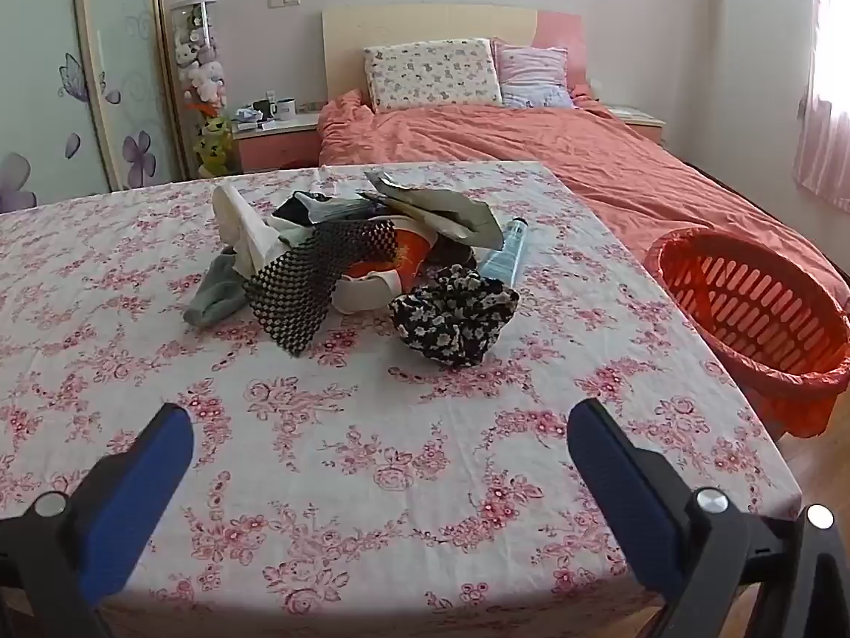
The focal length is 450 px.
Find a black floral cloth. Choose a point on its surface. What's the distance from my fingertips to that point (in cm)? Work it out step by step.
Where the fingertips would meet: pixel (381, 403), depth ~ 13.1 cm
Black floral cloth: pixel (452, 320), depth ~ 29.6 cm
Forward = object depth - fingertip depth = 29.6 - 13.1 = 16.5 cm
Right of the fingertips ~ 4.6 cm
Down from the fingertips ~ -1.2 cm
Distance = sqrt(forward**2 + right**2 + down**2) = sqrt(16.5**2 + 4.6**2 + (-1.2)**2) = 17.2 cm
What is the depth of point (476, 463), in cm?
23.4
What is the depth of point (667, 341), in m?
0.303
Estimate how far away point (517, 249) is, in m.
0.404
